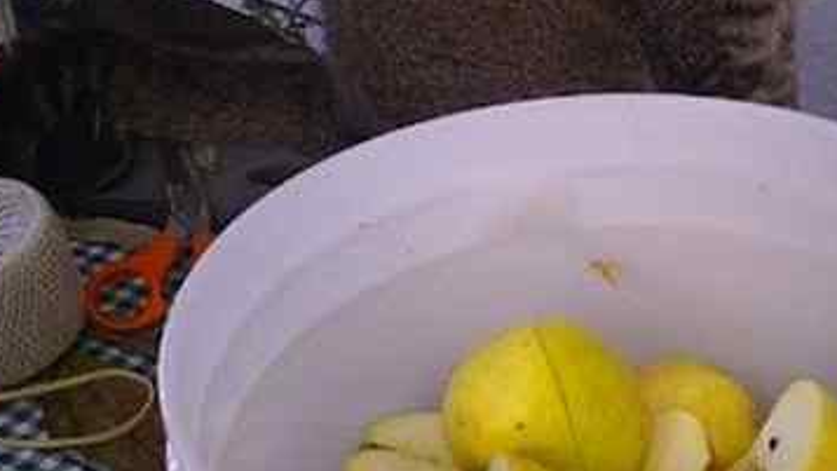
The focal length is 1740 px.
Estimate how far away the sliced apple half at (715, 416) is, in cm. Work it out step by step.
Edge pixels: (645, 366), (749, 446)
True size across the view ≈ 4.7 cm
Size in pixels = sqrt((749 - 645)^2 + (446 - 366)^2) = 131 px
Distance = focal length * true size / size in pixels = 1740 * 4.7 / 131 = 62.4 cm
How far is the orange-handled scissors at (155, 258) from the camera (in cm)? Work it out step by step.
Edge pixels: (212, 149), (107, 334)
True size across the view ≈ 10.2 cm
Size in pixels = sqrt((212 - 107)^2 + (334 - 149)^2) = 213 px
Distance = focal length * true size / size in pixels = 1740 * 10.2 / 213 = 83.3 cm
